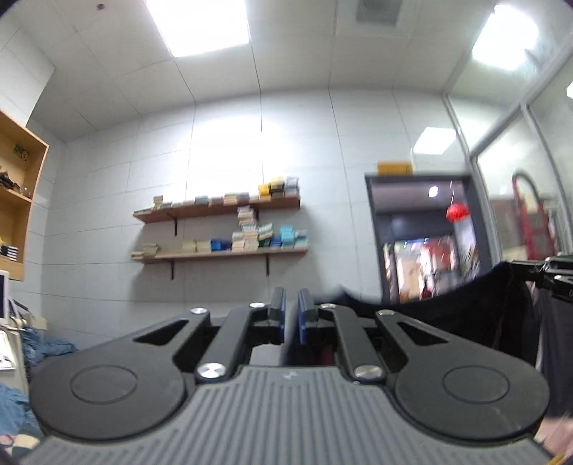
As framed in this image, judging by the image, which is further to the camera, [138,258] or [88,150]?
[88,150]

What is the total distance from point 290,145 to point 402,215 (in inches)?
39.50

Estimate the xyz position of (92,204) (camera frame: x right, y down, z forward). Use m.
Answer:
(-1.720, -0.250, 1.845)

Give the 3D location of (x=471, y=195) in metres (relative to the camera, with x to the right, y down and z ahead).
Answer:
(1.533, -0.310, 1.843)

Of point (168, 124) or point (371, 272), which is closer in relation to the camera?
point (371, 272)

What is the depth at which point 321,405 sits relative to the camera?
0.051 metres

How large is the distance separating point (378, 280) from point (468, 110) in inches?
75.25

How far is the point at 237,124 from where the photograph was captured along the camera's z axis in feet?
6.442

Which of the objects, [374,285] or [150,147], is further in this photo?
[150,147]

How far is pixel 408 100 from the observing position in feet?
6.578

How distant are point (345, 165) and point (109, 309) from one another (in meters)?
2.072

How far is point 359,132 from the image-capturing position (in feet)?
6.276

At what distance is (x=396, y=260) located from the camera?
1789 mm

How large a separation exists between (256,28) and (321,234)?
147.9 centimetres

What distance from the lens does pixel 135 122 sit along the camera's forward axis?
2.055 m

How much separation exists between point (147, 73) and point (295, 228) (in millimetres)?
1681

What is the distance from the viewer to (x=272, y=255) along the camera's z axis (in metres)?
1.689

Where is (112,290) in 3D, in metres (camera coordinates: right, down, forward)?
(-1.334, 0.435, 1.649)

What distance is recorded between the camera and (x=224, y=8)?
42.42 inches

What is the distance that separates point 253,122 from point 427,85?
5.379ft

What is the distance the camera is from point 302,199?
1.779 meters
